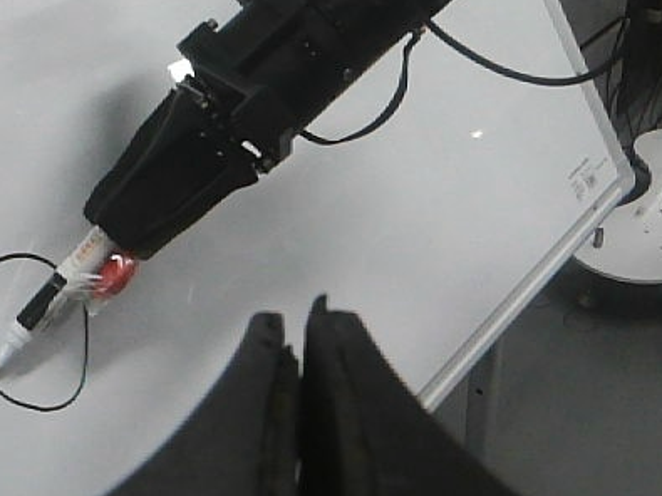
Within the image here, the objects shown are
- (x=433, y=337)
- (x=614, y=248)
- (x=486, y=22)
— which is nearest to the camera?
(x=433, y=337)

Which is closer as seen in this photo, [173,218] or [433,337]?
[173,218]

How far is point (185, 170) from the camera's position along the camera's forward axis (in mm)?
379

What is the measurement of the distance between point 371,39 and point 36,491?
10.54 inches

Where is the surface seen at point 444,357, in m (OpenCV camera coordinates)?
(0.084, 0.081, 0.620)

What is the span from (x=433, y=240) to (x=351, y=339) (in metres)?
0.50

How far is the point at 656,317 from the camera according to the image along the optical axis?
6.051ft

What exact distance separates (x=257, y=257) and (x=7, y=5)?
196 millimetres

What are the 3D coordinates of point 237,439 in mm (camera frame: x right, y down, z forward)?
(-10, 19, 85)

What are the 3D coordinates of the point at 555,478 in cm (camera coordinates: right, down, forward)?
(38.7, 39.5, 147.4)

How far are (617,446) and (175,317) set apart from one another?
4.174 ft

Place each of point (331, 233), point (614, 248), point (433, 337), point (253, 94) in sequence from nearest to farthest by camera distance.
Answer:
point (253, 94)
point (331, 233)
point (433, 337)
point (614, 248)

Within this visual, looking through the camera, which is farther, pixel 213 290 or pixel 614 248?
pixel 614 248

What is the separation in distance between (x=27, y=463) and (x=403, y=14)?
277 millimetres

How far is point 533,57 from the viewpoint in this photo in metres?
0.71

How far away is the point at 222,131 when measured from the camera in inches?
14.76

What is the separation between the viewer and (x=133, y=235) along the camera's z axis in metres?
0.38

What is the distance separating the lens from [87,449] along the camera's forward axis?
16.63 inches

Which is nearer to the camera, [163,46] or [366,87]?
[163,46]

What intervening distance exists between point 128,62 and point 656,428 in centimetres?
140.0

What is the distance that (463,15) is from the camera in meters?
0.64

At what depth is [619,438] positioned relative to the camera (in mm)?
1555

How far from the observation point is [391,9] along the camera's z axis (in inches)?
14.58
